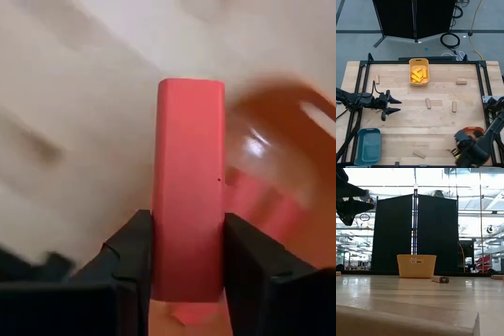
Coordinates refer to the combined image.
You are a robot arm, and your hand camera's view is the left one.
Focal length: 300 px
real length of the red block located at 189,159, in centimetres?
7.5 centimetres
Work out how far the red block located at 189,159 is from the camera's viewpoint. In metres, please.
0.104 metres
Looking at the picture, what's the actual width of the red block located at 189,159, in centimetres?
2.4 centimetres
